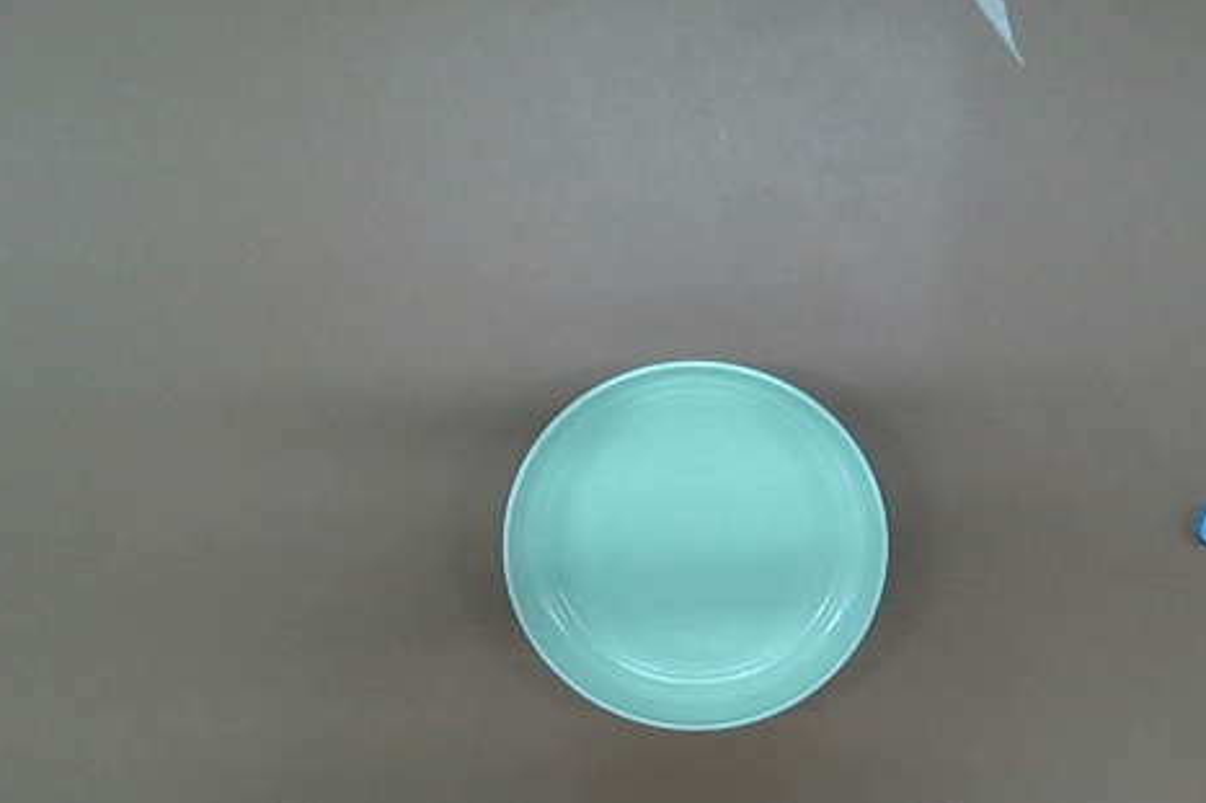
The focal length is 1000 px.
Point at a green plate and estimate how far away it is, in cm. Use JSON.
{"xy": [693, 538], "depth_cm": 53.5}
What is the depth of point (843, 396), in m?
0.52
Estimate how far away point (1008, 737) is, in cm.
56.2
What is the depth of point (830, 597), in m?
0.54
